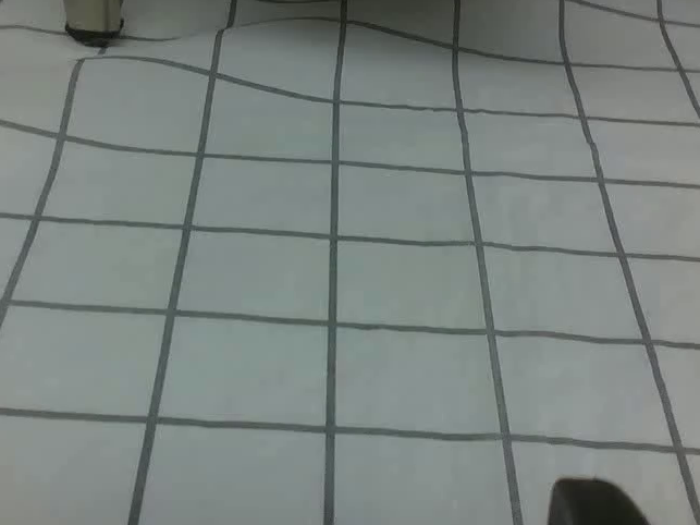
### Is it the white checkered tablecloth located at 268,342 or the surface at 450,10 that's farther from the camera?
A. the surface at 450,10
B. the white checkered tablecloth located at 268,342
A. the surface at 450,10

### Is the surface at 376,242 or is the surface at 645,456 the farther one from the camera?
A. the surface at 376,242
B. the surface at 645,456
A. the surface at 376,242

### From the camera, how far is the surface at 95,11?
A. 63.4 cm
B. 38.5 cm
B. 38.5 cm

### What is the direct line distance between the white checkered tablecloth located at 268,342 and the surface at 129,209?
A. 41.3 cm
B. 7.3 cm
C. 13.0 cm
D. 23.2 cm
B. 7.3 cm

### Distance of the surface at 129,209 from the lens?
A. 96.5 cm
B. 32.0 cm
C. 55.6 cm
D. 18.4 cm
B. 32.0 cm

### How far does the surface at 613,329 lie from the point of view of this shot?
A. 91.4 cm
B. 52.3 cm
C. 30.0 cm
D. 17.2 cm
C. 30.0 cm

